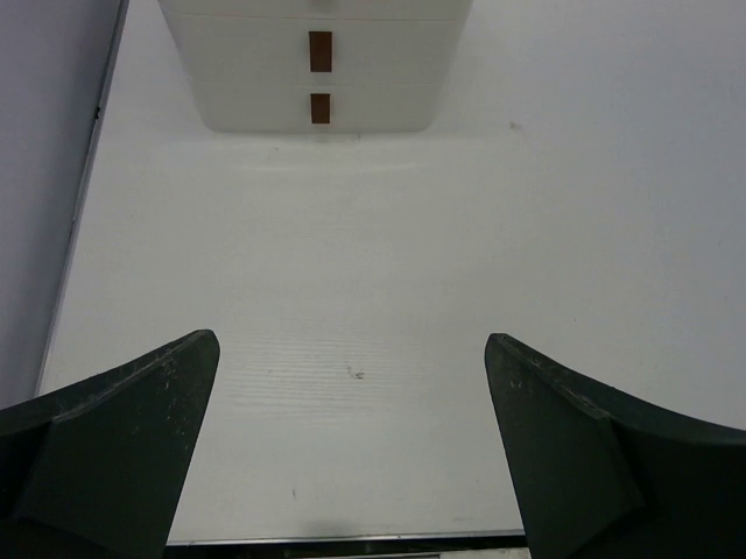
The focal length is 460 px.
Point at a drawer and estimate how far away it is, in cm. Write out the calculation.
Pixel: (224, 49)
Edges: (177, 45), (451, 56)
Span in pixels = √((451 − 177)² + (56 − 45)²) = 274 px
True span ≈ 24.8 cm
Distance from the camera = focal length × true span / span in pixels = 460 × 24.8 / 274 = 41.6 cm
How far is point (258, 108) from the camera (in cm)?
47.7
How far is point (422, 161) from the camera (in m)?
0.520
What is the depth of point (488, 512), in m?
0.405
